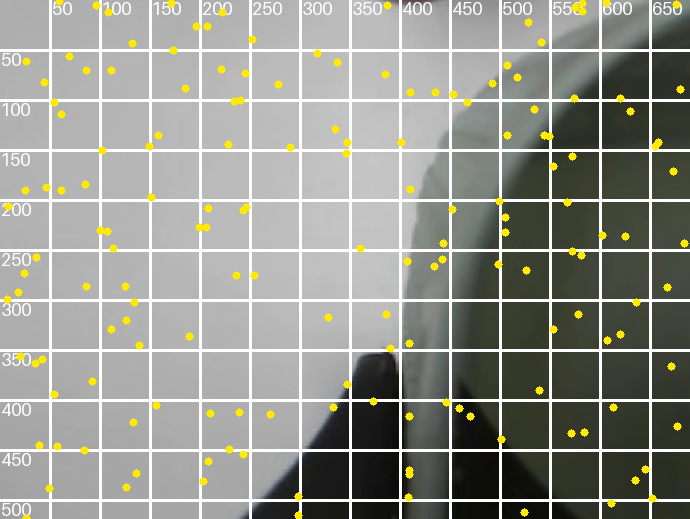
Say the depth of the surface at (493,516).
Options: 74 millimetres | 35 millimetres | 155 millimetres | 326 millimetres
74 millimetres

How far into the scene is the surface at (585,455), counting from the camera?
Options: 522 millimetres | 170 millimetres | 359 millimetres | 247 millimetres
170 millimetres

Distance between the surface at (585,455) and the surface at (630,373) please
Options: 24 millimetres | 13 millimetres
24 millimetres

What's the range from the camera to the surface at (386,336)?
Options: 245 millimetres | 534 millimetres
245 millimetres

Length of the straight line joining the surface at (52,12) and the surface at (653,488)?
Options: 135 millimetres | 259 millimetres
259 millimetres

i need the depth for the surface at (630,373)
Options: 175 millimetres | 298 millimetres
175 millimetres

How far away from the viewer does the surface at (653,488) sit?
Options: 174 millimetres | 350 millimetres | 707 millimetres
174 millimetres

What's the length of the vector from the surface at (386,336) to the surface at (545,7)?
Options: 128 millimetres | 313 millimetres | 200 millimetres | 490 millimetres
128 millimetres

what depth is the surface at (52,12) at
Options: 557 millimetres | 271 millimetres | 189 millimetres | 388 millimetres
271 millimetres

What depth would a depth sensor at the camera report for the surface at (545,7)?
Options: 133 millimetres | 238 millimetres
238 millimetres

